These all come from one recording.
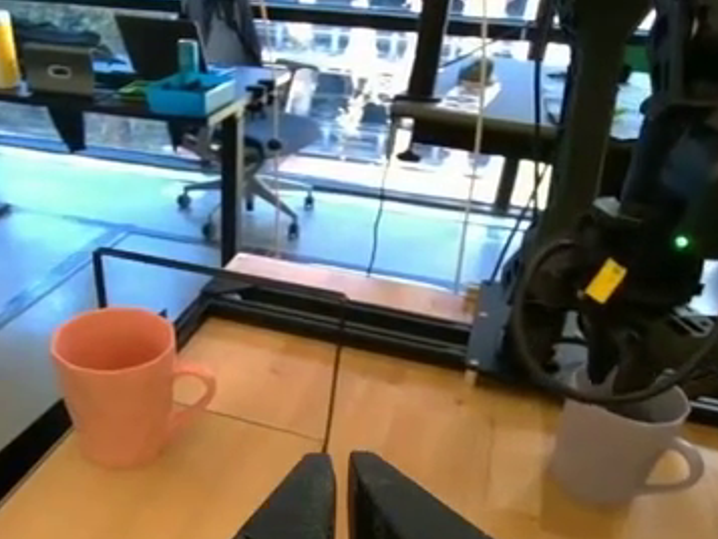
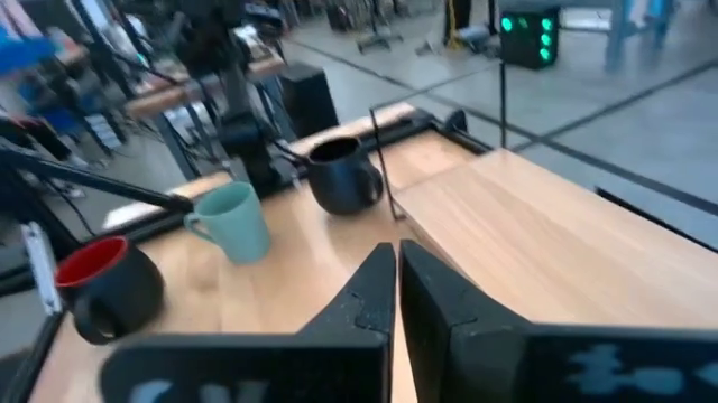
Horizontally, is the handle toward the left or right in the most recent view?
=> left
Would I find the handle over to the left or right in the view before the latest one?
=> right
